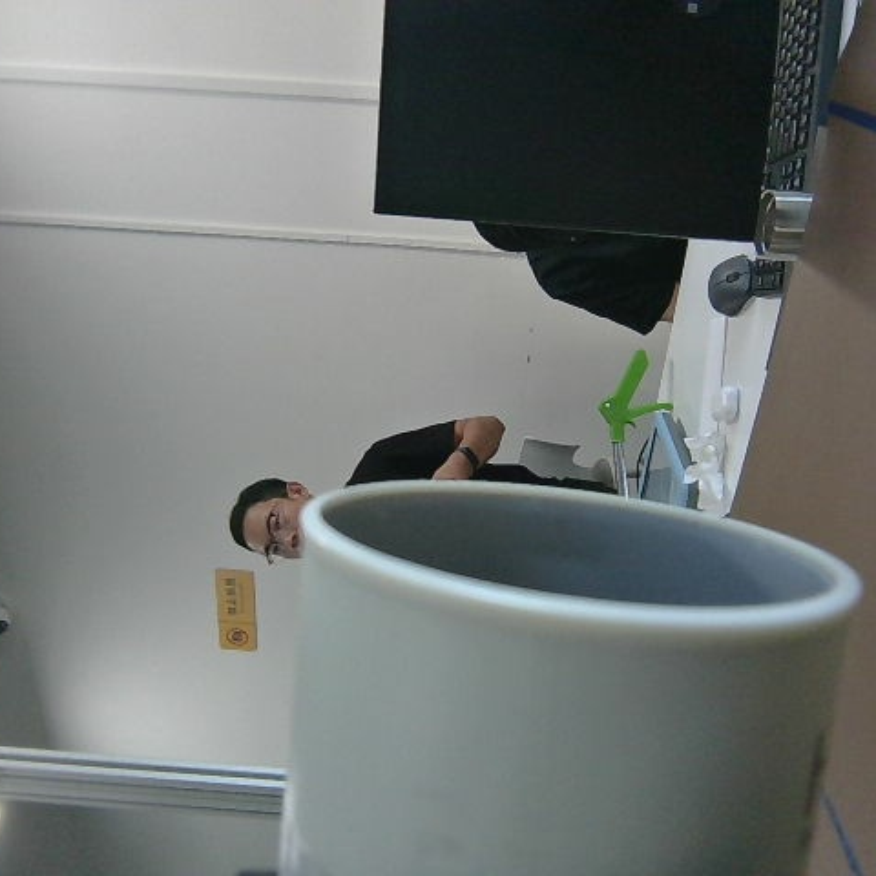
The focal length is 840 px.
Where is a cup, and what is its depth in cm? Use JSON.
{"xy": [555, 679], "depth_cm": 10.6}
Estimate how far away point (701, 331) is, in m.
1.279
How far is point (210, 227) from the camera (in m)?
2.653
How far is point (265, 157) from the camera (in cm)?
256.6
